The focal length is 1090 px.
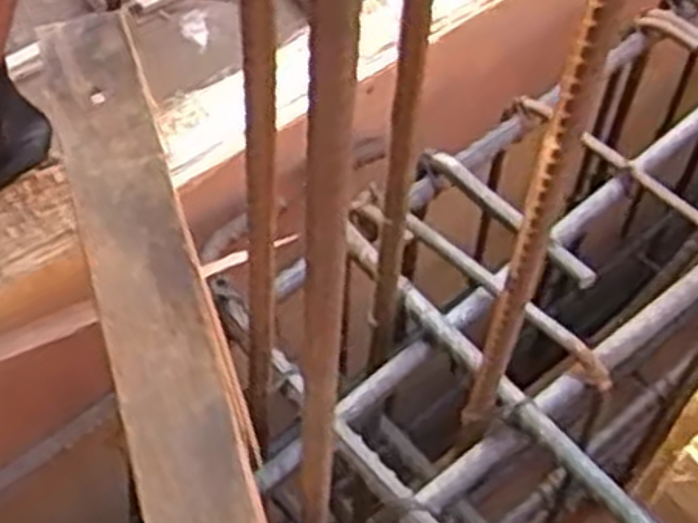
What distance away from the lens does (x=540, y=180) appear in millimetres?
328

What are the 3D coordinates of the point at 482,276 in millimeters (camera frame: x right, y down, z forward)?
(60, 6, 486)

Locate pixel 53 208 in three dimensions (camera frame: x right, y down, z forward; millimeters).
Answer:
(-126, -23, 474)

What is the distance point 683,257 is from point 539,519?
0.212m

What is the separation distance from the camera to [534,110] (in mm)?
548

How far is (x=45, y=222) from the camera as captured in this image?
0.471 metres

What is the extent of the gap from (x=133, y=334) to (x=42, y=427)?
17.2 cm

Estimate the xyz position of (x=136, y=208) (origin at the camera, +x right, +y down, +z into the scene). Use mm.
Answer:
(-81, -21, 422)

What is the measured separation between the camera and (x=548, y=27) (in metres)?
0.648

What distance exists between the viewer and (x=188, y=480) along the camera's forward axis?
1.220 ft

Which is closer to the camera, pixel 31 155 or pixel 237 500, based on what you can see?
pixel 237 500

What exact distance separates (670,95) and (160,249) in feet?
1.444

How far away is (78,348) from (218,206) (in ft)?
0.314

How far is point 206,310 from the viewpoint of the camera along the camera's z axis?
40.3 centimetres

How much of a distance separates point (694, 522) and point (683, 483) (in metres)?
0.025

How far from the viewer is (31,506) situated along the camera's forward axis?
0.587 m

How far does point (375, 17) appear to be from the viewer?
0.549 metres

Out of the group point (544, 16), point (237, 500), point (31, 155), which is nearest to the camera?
point (237, 500)

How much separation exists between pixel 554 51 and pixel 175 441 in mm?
379

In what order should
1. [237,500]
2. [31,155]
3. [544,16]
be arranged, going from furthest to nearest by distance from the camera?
[544,16] → [31,155] → [237,500]

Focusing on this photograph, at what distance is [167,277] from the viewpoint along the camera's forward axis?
40.7 cm
